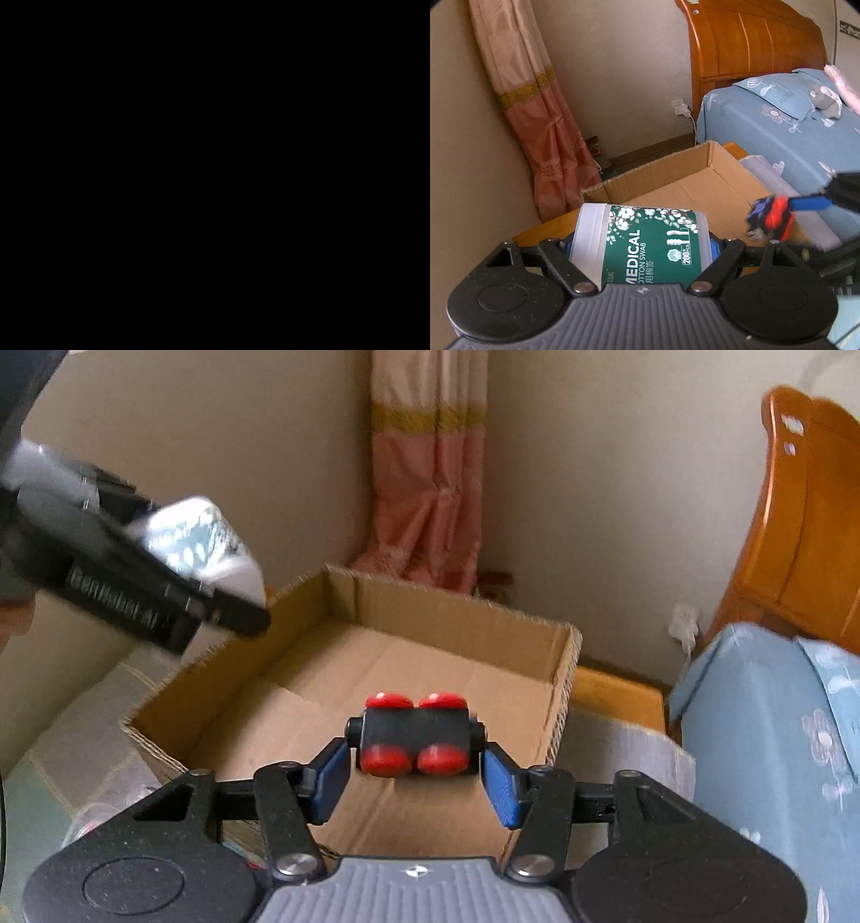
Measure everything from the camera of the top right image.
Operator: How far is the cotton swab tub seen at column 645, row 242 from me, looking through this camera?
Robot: 0.111 meters
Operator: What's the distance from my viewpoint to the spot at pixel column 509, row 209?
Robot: 0.478 meters
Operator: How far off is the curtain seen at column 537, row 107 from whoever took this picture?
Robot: 0.590 meters
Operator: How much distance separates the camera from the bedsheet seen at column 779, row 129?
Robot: 0.660 meters
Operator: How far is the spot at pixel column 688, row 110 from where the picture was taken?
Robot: 1.154 meters
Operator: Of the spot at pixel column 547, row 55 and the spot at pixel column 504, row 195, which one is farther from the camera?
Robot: the spot at pixel column 547, row 55
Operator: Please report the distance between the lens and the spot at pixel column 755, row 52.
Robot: 0.885 meters
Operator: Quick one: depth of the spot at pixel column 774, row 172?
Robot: 0.378 meters
